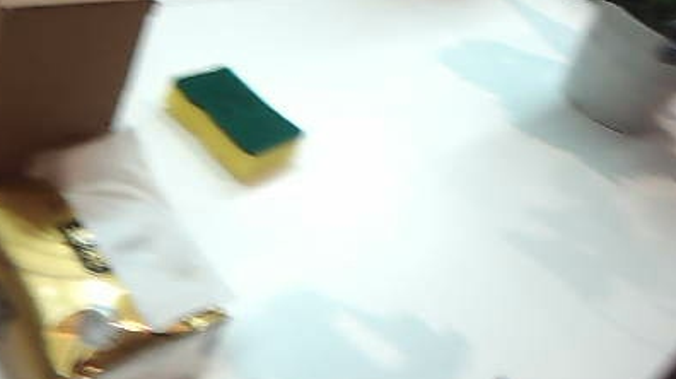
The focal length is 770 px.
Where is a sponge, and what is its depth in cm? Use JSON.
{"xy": [250, 137], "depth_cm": 61.5}
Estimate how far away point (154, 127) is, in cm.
62.8
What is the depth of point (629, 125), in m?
0.947
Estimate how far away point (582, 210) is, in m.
0.773
